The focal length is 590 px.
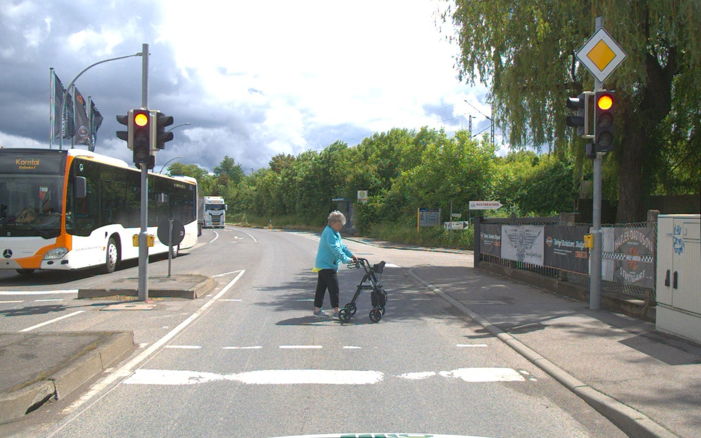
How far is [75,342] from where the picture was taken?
6255 mm

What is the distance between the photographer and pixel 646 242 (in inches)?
323

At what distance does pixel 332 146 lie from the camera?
210 feet

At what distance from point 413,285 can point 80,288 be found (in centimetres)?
707

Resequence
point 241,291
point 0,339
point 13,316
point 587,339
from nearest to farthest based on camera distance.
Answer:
point 0,339, point 587,339, point 13,316, point 241,291

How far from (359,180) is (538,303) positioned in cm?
3762

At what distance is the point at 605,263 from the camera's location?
371 inches

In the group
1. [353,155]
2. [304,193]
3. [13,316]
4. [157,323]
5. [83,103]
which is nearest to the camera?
[157,323]

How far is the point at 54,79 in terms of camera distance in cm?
2812

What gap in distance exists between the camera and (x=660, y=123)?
1793cm

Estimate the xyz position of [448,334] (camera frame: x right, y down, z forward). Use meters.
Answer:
(1.20, 1.47, 7.64)

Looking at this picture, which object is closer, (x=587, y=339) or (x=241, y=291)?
(x=587, y=339)

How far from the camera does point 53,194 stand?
14266mm

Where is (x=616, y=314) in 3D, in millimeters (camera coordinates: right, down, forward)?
(3762, 1360, 8515)

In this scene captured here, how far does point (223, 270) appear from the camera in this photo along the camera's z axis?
16532 mm

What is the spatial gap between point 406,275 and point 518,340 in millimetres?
7981

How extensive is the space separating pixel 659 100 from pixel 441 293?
471 inches

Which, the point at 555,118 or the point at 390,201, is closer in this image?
the point at 555,118

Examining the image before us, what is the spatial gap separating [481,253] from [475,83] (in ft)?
15.1

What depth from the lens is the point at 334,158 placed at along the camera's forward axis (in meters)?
61.0

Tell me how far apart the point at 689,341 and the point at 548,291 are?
188 inches

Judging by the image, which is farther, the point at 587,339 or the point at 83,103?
the point at 83,103

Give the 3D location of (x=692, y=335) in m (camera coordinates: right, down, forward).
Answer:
(3.81, 1.30, 6.67)
